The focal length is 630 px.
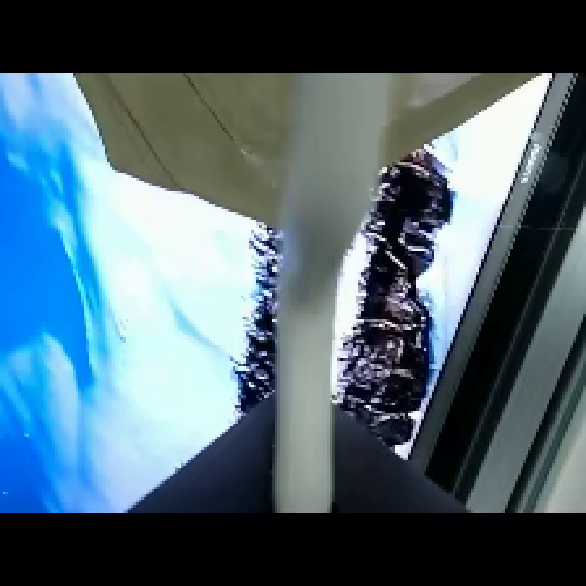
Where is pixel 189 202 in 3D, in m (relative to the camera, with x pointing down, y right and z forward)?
(-0.054, -0.047, 0.324)

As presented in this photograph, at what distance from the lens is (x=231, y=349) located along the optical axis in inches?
13.17

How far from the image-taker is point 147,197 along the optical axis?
0.32 meters

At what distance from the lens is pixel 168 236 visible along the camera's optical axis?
0.33 meters

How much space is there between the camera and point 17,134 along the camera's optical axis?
0.32m

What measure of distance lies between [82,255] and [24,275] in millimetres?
32

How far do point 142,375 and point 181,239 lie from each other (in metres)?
0.08

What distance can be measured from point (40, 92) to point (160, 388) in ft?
0.54

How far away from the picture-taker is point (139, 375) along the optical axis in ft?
1.10

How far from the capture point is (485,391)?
13.46 inches

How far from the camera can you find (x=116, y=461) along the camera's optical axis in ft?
1.12

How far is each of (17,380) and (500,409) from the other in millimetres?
262

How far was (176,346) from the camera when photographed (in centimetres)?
33.5

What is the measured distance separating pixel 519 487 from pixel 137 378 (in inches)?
8.69

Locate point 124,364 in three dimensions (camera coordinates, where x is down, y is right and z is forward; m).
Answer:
(0.031, -0.083, 0.335)

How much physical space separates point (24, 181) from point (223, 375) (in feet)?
0.47

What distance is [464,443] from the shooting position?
0.35 meters

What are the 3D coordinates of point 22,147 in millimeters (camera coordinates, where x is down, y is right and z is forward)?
(-81, -131, 319)
